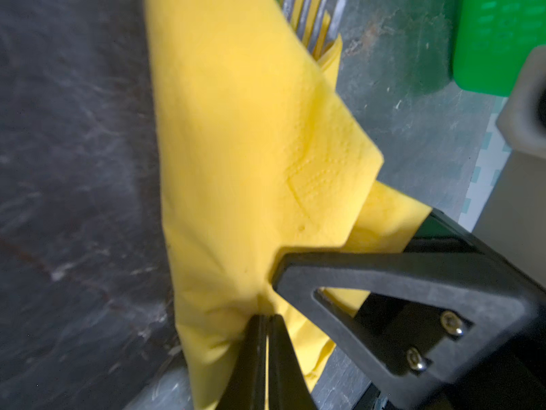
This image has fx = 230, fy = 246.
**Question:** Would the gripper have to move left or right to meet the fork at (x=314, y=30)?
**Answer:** right

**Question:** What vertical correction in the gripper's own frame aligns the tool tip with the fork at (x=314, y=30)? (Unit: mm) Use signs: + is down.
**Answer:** -102

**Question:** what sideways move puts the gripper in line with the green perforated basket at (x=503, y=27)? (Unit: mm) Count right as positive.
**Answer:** 163

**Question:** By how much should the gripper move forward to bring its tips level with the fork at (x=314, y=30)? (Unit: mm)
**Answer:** 43

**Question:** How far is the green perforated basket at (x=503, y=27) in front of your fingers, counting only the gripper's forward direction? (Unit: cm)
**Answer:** 12.2

